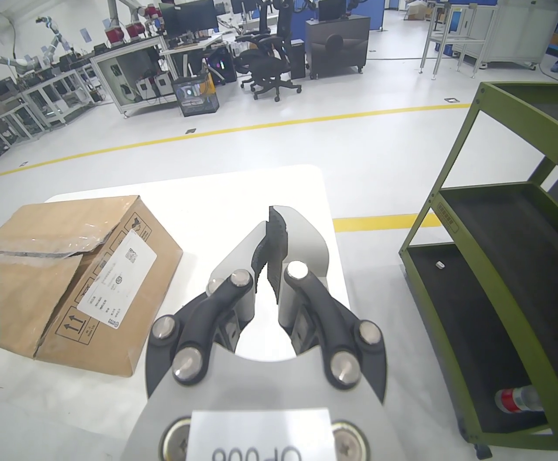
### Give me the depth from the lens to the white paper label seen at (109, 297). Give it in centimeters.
approximately 28.1 cm

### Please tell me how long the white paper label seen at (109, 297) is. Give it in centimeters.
approximately 12.6 cm

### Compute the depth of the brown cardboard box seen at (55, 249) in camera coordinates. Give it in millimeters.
approximately 280 mm

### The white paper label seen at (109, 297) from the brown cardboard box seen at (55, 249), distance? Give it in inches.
approximately 4.1 in

